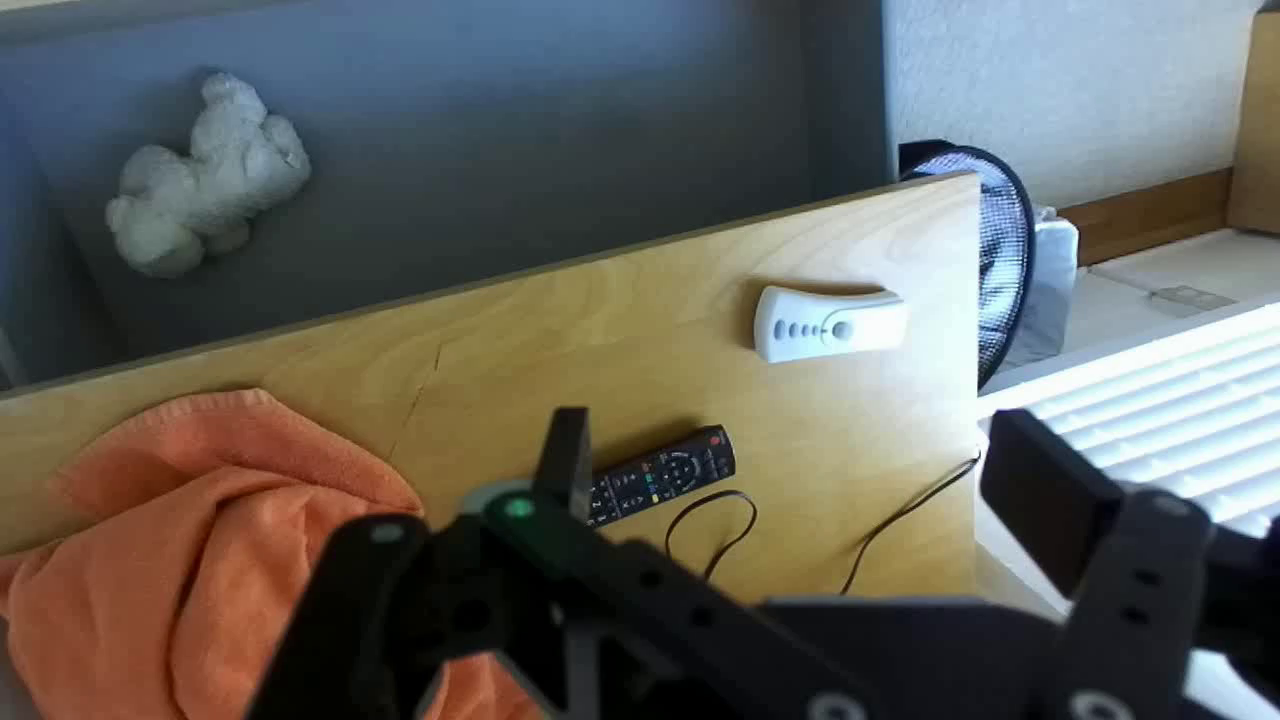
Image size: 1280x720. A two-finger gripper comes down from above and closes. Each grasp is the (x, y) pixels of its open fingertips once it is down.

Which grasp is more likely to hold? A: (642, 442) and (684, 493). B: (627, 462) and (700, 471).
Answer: A

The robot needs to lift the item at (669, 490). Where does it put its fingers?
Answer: [[640, 433], [657, 511]]

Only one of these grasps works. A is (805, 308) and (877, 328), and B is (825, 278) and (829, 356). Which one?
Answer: B

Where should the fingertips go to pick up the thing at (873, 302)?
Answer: [[820, 361], [829, 276]]

